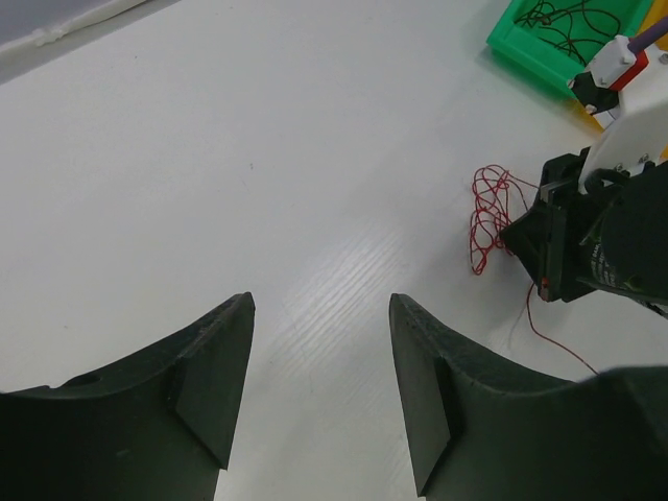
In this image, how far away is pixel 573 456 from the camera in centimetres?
4.2

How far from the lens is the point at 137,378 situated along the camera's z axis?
7.4 cm

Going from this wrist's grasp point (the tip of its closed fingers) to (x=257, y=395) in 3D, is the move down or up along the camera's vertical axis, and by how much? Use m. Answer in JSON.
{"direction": "down", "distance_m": 0.079}

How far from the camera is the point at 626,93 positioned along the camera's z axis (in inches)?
8.29

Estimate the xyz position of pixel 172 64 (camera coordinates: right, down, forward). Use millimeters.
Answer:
(-154, -181, 381)

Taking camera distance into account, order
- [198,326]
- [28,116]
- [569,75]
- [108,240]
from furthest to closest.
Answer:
[569,75], [28,116], [108,240], [198,326]

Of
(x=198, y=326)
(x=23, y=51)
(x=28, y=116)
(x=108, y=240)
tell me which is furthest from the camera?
(x=23, y=51)

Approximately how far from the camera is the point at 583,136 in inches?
17.51

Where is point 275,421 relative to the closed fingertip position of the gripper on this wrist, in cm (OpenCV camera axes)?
(-3.6, 9.6, 12.7)

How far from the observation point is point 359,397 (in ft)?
0.962

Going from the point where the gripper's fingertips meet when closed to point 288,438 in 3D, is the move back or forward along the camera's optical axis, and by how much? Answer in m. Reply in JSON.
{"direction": "forward", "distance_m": 0.124}

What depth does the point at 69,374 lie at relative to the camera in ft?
0.868

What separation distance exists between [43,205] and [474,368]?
0.341 metres

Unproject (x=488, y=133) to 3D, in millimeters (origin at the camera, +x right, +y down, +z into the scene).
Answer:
(157, -127, 420)

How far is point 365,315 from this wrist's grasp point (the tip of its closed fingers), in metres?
0.174

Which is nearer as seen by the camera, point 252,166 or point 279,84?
point 252,166

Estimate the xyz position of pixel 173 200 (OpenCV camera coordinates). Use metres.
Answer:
(-0.131, -0.044, 0.326)

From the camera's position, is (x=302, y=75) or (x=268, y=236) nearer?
(x=268, y=236)

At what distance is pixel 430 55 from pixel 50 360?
452 millimetres

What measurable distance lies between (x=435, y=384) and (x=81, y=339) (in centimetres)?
27.2

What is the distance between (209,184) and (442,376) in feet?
0.981

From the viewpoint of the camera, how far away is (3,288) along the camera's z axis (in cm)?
27.7

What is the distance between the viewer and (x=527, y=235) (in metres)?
0.322

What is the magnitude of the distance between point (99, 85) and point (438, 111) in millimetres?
321

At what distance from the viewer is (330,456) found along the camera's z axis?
27.4 centimetres

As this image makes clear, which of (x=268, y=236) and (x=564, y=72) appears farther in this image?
(x=564, y=72)

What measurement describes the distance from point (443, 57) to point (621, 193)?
1.126 ft
